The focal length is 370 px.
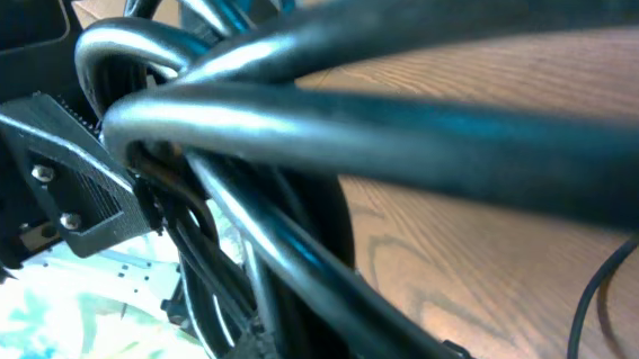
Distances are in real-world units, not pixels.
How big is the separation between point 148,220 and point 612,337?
0.31m

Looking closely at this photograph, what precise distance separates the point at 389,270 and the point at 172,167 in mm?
382

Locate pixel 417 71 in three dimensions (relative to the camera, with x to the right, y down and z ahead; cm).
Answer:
(17.3, -19.2, 65.0)

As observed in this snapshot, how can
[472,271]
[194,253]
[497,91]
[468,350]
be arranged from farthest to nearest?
[497,91], [472,271], [468,350], [194,253]

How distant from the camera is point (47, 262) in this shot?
15.88 inches

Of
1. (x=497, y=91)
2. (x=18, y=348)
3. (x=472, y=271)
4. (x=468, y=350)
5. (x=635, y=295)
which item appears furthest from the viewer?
(x=18, y=348)

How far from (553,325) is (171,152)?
311 mm

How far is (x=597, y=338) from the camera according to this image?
260 mm

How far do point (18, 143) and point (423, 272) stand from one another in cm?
37.2

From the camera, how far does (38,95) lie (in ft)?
0.44

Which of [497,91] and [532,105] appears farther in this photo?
[497,91]

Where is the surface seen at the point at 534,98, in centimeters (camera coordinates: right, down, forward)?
(24.4, -9.2, 41.8)

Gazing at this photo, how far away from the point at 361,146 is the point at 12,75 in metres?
0.16

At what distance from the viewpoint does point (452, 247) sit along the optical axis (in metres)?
0.39

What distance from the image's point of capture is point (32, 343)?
1093 millimetres

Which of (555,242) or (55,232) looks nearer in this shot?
(55,232)

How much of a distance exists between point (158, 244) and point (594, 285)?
458 mm

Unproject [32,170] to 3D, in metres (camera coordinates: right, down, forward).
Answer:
(-0.110, -0.003, 0.135)

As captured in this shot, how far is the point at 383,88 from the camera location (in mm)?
713

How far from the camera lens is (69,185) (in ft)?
0.45

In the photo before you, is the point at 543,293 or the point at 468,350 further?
the point at 468,350

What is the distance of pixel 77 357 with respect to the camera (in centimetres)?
113.7

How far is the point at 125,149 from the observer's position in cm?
8.4
